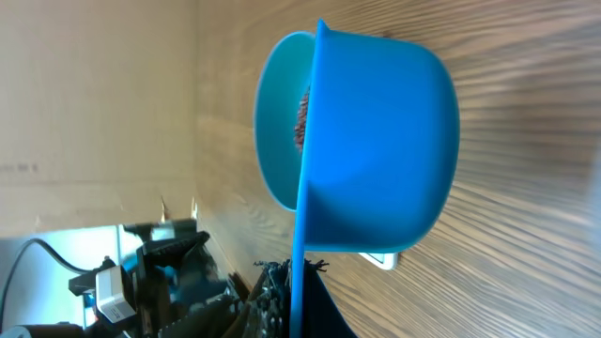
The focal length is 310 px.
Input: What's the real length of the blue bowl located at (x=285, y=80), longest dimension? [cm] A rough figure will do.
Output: Roughly 16 cm
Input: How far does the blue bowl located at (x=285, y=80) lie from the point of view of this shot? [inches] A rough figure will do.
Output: Roughly 14 in
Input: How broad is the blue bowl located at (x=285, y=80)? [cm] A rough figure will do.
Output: Roughly 5 cm
